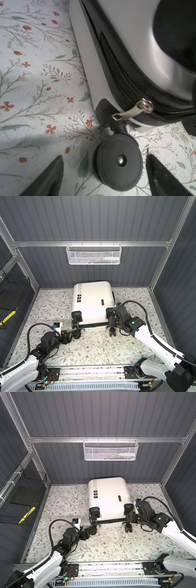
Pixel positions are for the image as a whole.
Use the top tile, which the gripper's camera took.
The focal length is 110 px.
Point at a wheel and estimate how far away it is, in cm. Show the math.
Position in the image: (117, 165)
Endpoints: (99, 176), (138, 146)
Span in pixels = sqrt((138 - 99)^2 + (176 - 146)^2) = 49 px
True span ≈ 5.9 cm
Distance from the camera = focal length * true span / span in pixels = 110 * 5.9 / 49 = 13.2 cm
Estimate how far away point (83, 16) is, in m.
0.18
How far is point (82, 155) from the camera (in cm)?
15.6
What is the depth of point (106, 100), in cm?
13.6
